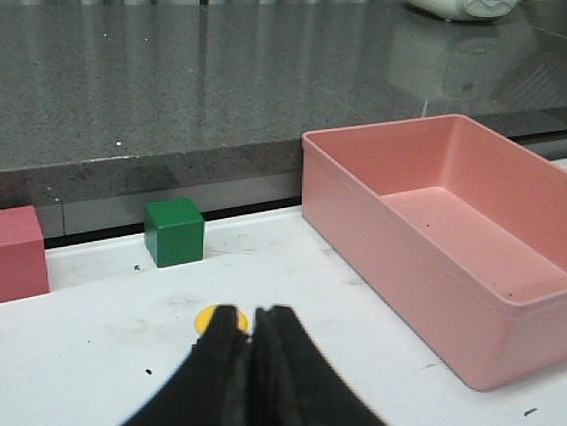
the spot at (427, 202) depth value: 0.763m.
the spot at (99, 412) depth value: 0.437m.
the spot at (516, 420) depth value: 0.478m.
